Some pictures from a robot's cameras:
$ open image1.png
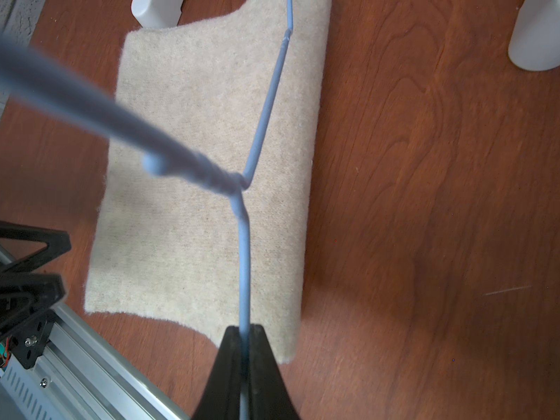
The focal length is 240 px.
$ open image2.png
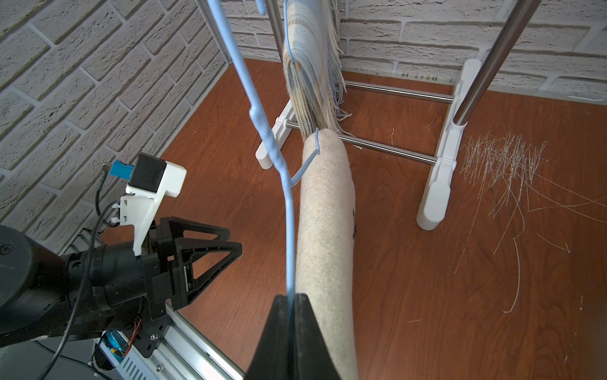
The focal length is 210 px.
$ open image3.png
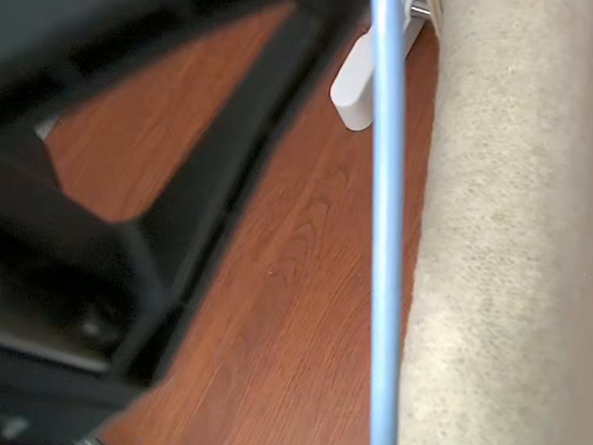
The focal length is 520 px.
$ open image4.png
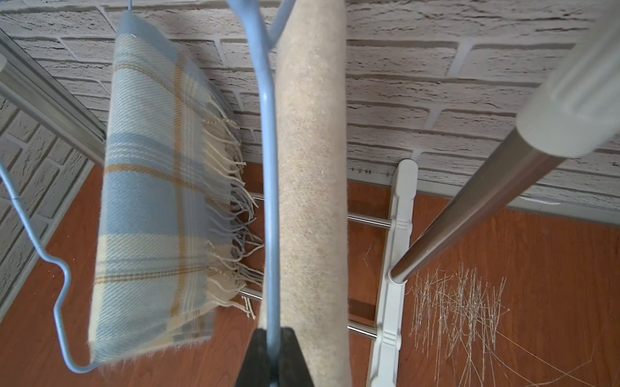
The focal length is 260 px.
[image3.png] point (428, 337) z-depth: 15.2 centimetres
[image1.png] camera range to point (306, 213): 17.5 centimetres
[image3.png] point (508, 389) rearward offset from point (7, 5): 8.1 centimetres
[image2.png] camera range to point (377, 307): 36.1 centimetres
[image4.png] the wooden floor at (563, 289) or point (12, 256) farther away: Point (12, 256)
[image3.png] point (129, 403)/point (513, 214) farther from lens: Point (513, 214)
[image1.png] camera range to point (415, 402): 18.0 centimetres
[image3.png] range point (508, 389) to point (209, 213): 10.0 centimetres
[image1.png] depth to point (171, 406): 21.9 centimetres
